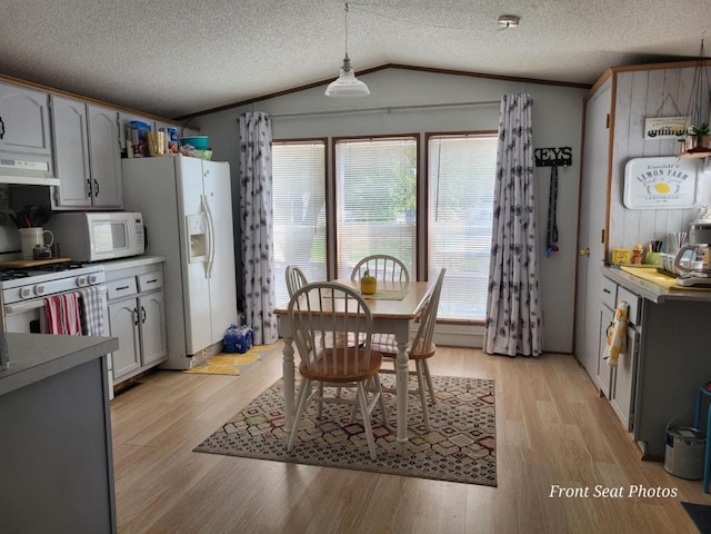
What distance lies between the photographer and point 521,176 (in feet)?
14.1

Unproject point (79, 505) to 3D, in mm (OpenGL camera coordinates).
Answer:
(-768, -663, -1390)

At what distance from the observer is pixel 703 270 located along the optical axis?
243 cm

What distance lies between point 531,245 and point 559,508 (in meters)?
2.54

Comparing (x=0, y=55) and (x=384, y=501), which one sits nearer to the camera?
(x=384, y=501)

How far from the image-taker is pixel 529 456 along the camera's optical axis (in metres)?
2.66

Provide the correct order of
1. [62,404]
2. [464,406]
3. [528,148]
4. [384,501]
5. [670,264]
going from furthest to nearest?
1. [528,148]
2. [464,406]
3. [670,264]
4. [384,501]
5. [62,404]

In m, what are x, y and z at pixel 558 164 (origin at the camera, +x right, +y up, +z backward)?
(1.76, 0.89, -4.34)

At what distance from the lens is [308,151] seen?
4918 mm

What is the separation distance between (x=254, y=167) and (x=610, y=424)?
3.64 metres

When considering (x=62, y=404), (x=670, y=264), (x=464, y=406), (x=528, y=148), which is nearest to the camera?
(x=62, y=404)

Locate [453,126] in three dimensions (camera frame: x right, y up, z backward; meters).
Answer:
(0.89, 1.28, -4.54)

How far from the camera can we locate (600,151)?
3666 mm

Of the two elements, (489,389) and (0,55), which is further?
(489,389)

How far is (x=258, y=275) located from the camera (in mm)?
4918

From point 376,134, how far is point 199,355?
2555 mm

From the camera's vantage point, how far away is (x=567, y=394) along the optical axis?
3531 millimetres

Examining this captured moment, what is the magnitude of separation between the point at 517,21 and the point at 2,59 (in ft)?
10.3

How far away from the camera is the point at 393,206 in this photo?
15.5 ft

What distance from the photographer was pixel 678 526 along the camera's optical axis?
205 cm

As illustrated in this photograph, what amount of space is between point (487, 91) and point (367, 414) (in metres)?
3.15

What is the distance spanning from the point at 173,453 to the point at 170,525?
0.67m

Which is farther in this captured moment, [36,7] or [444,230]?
[444,230]
